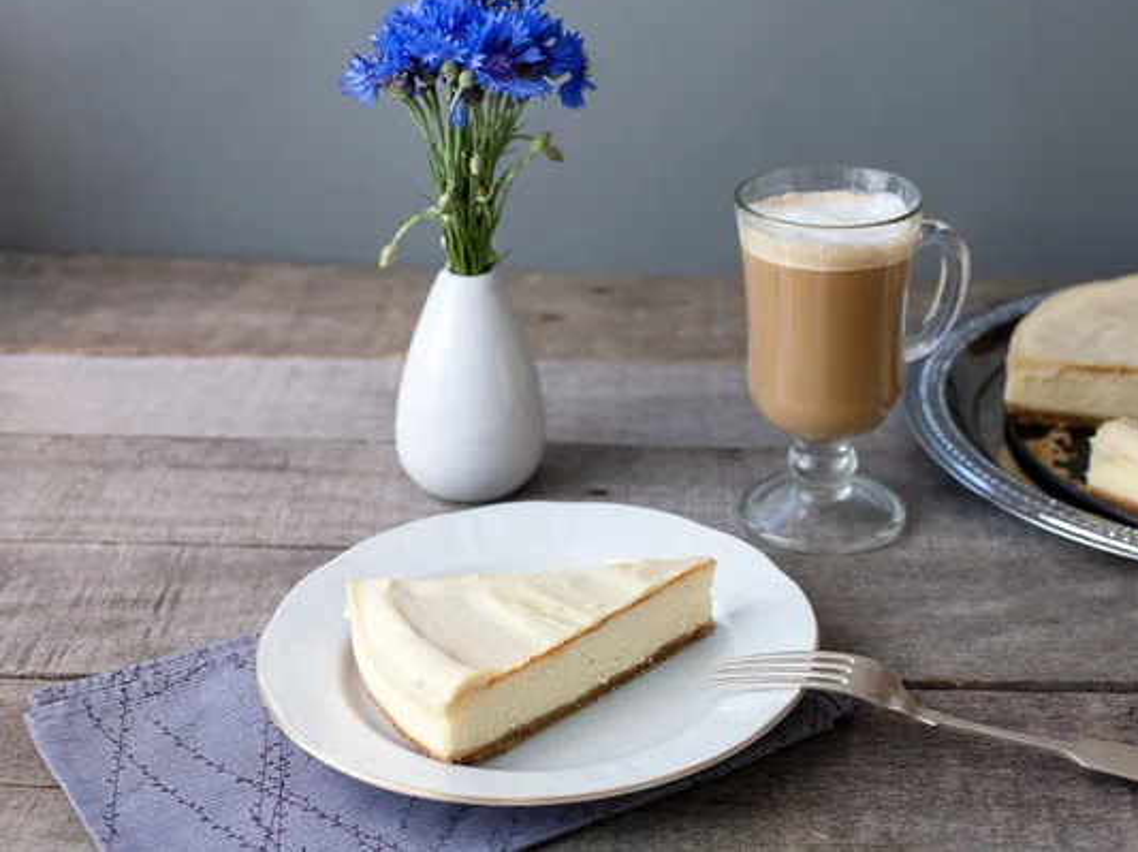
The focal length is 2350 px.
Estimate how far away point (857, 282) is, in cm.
93.4
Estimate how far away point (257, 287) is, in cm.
125.1
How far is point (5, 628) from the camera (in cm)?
88.6
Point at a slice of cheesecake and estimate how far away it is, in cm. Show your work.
Pixel: (515, 648)
Edge pixels: (361, 673), (707, 605)
Span in the image = √((707 − 361)² + (673 − 605)²) = 353 px
Actual span ≈ 12.3 cm
Distance = focal length × actual span / span in the image = 2350 × 12.3 / 353 = 81.9 cm
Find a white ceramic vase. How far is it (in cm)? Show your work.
Pixel: (468, 393)
Edge pixels: (468, 278), (470, 500)
Span in the image = √((470 − 468)² + (500 − 278)²) = 222 px
Actual span ≈ 9.3 cm
Distance = focal length × actual span / span in the image = 2350 × 9.3 / 222 = 98.4 cm
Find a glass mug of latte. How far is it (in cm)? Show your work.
Pixel: (833, 342)
Edge pixels: (816, 551), (846, 167)
Span in the image = √((846 − 816)² + (551 − 167)²) = 385 px
Actual span ≈ 15.7 cm
Distance = focal length × actual span / span in the image = 2350 × 15.7 / 385 = 95.8 cm
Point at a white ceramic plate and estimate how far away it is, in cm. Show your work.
Pixel: (579, 742)
Edge pixels: (259, 669), (814, 643)
Span in the image = √((814 − 259)² + (669 − 643)²) = 556 px
Actual span ≈ 19.7 cm
Distance = focal length × actual span / span in the image = 2350 × 19.7 / 556 = 83.3 cm
